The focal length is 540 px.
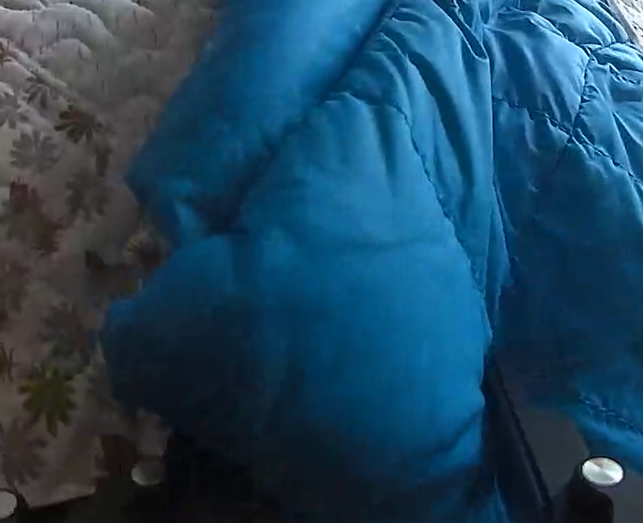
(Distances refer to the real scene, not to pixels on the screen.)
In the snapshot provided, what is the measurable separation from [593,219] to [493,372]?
50 millimetres

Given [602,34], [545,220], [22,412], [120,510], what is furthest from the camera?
[602,34]

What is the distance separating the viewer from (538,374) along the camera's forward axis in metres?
0.12

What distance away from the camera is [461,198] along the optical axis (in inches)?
4.34

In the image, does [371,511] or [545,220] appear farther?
[545,220]

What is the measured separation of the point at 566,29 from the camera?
6.28 inches

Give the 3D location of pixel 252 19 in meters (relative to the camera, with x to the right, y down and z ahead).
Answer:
(-0.016, -0.052, 0.107)

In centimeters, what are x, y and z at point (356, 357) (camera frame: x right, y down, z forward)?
(0.5, 1.5, 8.2)

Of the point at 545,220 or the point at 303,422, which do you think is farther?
the point at 545,220

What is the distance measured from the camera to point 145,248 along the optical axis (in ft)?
0.41

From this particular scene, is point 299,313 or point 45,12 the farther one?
point 45,12

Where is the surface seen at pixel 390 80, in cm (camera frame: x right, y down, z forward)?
(1.4, -3.7, 10.4)

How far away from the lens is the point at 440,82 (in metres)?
0.11

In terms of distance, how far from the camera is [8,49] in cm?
12.8

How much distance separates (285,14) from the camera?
107mm

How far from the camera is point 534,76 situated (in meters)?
0.13

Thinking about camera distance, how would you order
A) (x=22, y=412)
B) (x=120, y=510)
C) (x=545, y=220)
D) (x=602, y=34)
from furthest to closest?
(x=602, y=34)
(x=545, y=220)
(x=22, y=412)
(x=120, y=510)

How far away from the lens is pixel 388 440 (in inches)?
3.23

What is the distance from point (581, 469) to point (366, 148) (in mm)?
66

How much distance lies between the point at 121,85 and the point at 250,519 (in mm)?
118

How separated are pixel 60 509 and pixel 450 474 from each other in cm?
6.7

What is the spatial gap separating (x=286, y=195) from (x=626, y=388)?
0.10m

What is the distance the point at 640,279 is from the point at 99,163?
0.14 meters
